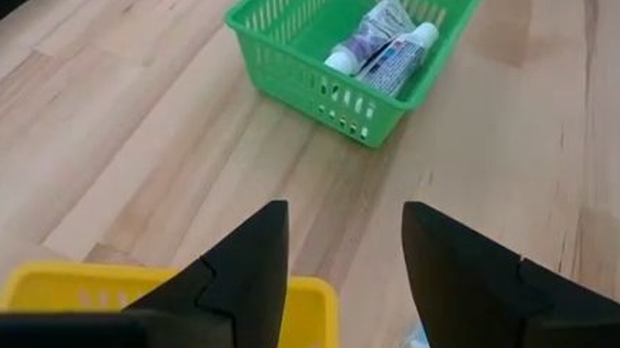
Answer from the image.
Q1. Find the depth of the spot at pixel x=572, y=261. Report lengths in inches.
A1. 9.9 in from the camera.

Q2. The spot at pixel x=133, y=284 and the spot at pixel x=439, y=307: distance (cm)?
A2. Estimated: 11.7 cm.

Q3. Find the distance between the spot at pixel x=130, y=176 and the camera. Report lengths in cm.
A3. 24.7 cm from the camera.

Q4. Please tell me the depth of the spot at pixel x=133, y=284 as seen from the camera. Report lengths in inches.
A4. Roughly 6.4 in from the viewpoint.

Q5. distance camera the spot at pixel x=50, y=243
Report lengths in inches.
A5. Approximately 8.7 in.

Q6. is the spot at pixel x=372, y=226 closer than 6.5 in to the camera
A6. No.

